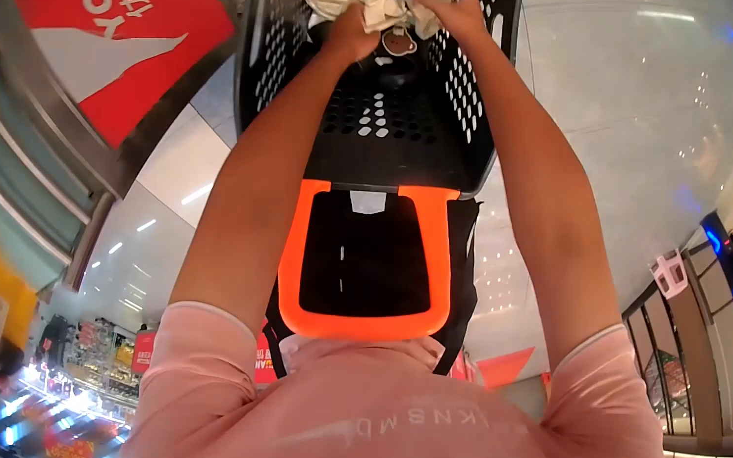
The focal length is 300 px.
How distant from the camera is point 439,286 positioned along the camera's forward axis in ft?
1.326

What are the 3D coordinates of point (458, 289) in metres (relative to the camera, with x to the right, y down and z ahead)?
(0.163, 0.108, 0.515)

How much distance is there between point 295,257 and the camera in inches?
15.27

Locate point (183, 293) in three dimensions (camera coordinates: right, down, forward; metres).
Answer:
(-0.126, 0.043, 0.176)

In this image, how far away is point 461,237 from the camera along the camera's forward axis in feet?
1.802

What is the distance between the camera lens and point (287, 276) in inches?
14.84

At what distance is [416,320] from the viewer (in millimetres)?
377

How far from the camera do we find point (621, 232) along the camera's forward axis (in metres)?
1.938

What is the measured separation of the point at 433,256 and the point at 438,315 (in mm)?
88

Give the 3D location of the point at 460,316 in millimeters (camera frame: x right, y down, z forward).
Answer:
(165, 154, 495)

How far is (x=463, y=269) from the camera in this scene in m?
0.534

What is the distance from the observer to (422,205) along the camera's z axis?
47.1 centimetres

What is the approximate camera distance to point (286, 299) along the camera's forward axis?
14.48 inches
